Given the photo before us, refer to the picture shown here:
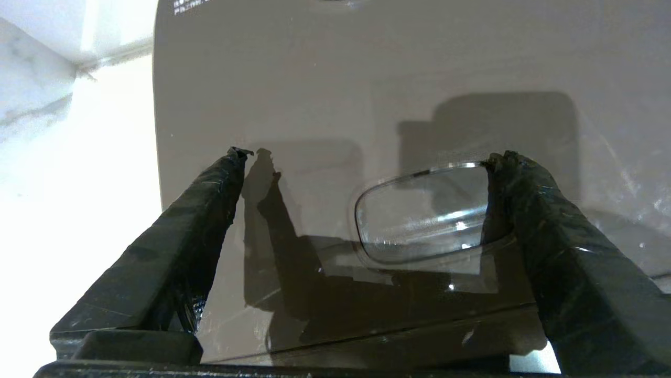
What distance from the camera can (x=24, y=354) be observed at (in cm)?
29.9

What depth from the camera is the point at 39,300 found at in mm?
316

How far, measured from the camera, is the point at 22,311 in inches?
12.10

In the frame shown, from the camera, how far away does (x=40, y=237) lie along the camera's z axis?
326mm

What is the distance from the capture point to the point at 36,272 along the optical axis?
0.320 m
